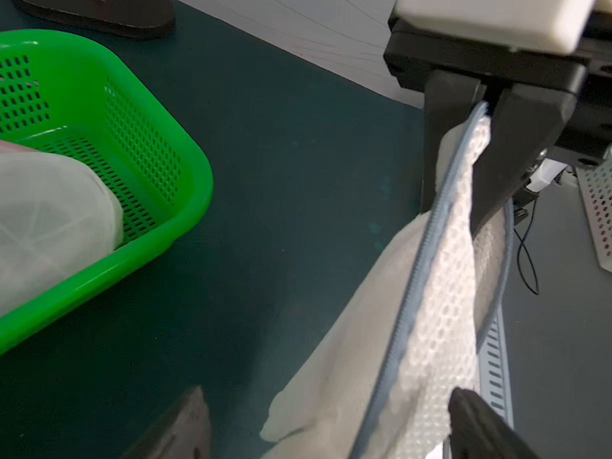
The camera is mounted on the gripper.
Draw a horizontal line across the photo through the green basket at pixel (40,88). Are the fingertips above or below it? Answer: In the photo, the fingertips are below the green basket at pixel (40,88).
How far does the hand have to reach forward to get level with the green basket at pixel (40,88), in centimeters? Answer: It's 31.6 cm.
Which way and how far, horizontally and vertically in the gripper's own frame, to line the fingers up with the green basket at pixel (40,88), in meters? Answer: The gripper should go 0.308 m left and 0.041 m up.
